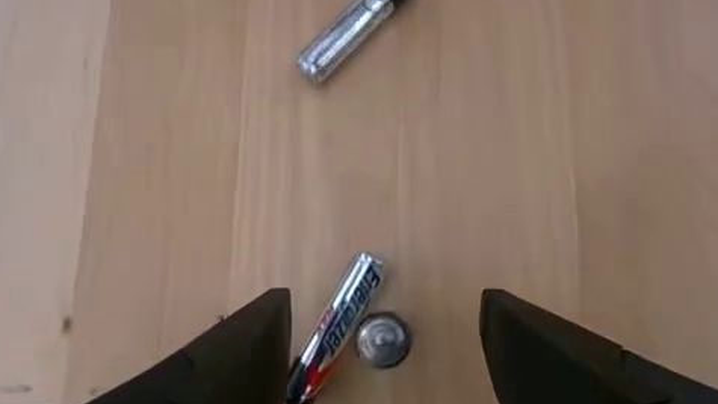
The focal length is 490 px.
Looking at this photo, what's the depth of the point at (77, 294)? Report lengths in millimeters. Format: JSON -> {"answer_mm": 140}
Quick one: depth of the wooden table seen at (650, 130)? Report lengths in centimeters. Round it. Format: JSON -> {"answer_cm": 13}
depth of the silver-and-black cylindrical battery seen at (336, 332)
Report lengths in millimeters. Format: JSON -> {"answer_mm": 120}
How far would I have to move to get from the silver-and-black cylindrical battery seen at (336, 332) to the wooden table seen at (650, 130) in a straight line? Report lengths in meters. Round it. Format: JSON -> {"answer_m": 0.10}
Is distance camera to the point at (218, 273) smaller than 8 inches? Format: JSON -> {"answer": true}
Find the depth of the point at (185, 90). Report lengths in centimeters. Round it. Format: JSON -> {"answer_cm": 15}
